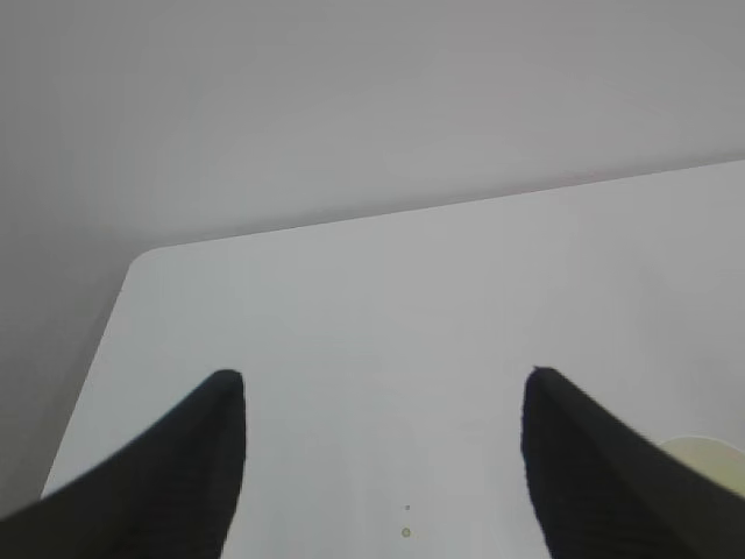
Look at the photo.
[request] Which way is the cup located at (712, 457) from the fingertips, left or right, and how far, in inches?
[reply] 7.6 inches to the right.
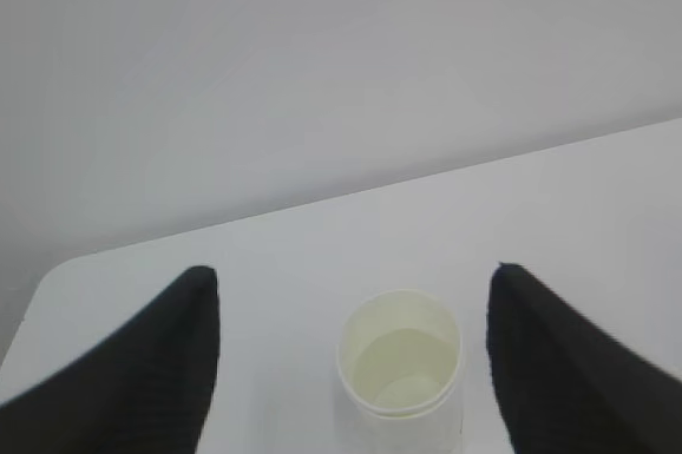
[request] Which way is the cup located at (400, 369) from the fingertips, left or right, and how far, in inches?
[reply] 1.2 inches to the right.
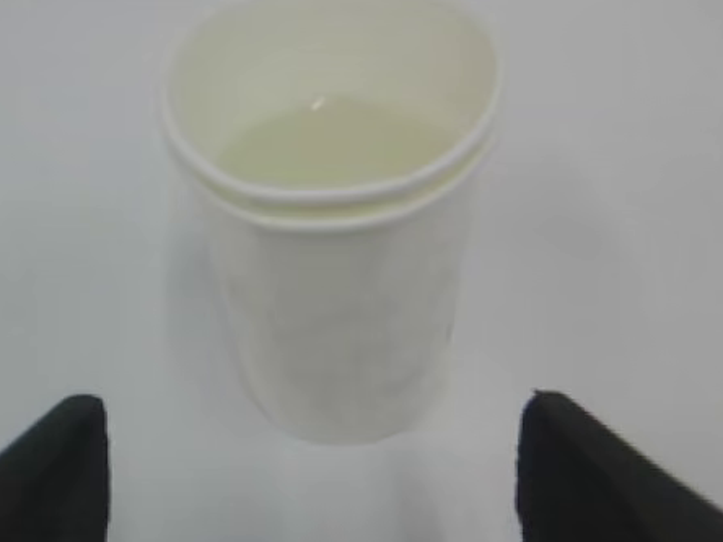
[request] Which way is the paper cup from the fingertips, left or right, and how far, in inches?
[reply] 0.1 inches to the right.
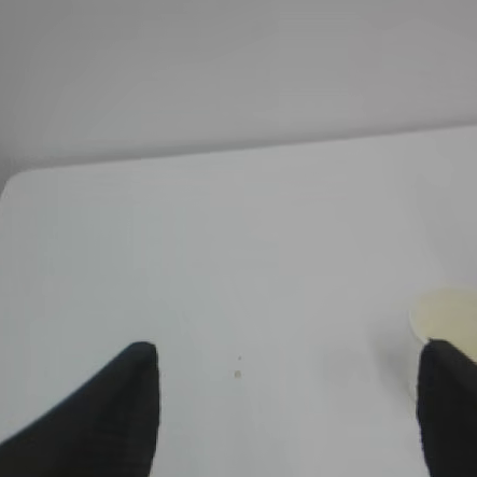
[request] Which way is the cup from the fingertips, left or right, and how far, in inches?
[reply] 5.7 inches to the right.
